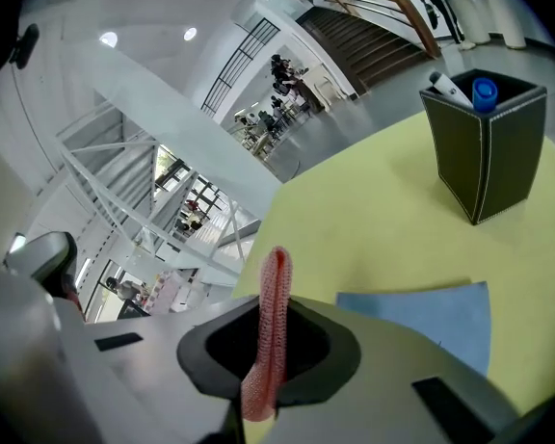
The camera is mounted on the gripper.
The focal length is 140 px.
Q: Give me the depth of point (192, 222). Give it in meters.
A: 5.163 meters
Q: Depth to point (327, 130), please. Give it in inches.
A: 66.5 inches
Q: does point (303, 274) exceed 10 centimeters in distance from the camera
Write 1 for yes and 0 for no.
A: 1
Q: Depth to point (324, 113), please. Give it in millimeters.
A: 2265 millimeters
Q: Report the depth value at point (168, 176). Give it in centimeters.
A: 483.2 centimeters
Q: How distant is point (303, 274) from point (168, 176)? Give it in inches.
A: 260.6 inches
